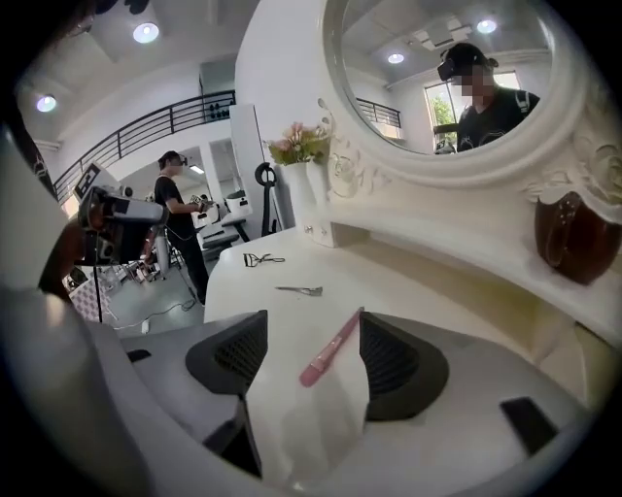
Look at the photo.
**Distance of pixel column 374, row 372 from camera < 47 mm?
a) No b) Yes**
a

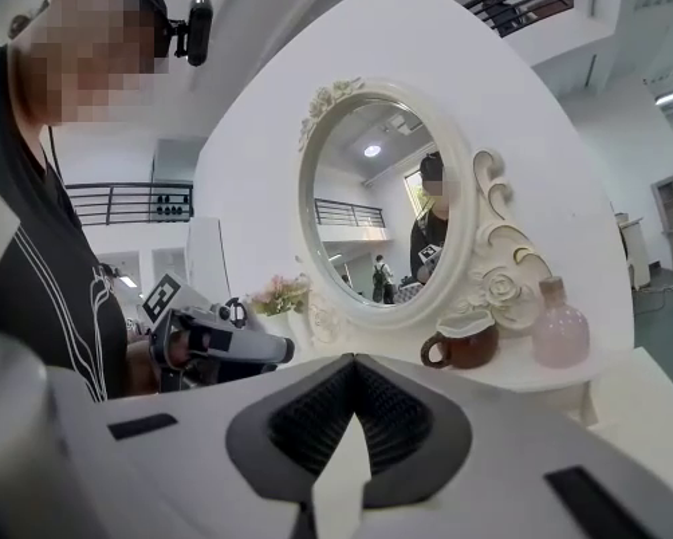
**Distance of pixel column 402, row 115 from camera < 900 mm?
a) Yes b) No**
a

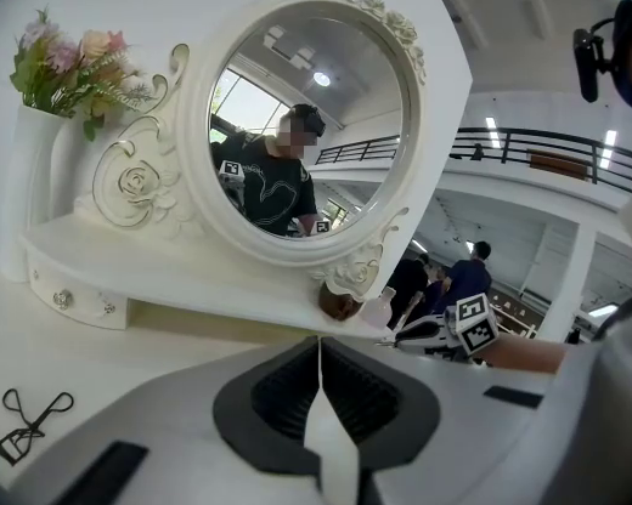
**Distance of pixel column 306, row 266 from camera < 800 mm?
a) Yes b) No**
a

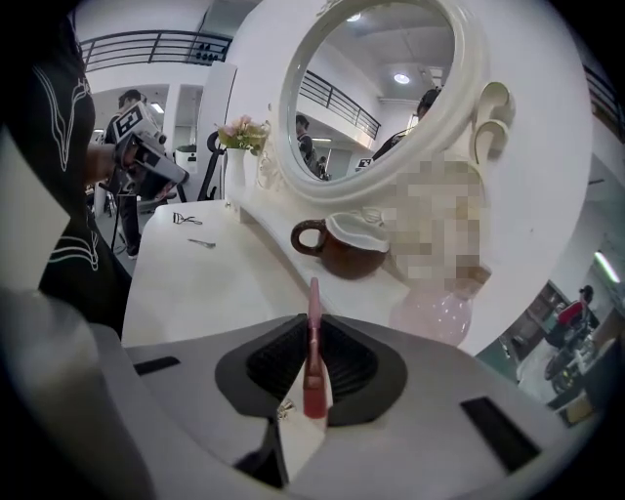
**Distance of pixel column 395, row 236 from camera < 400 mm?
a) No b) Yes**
b

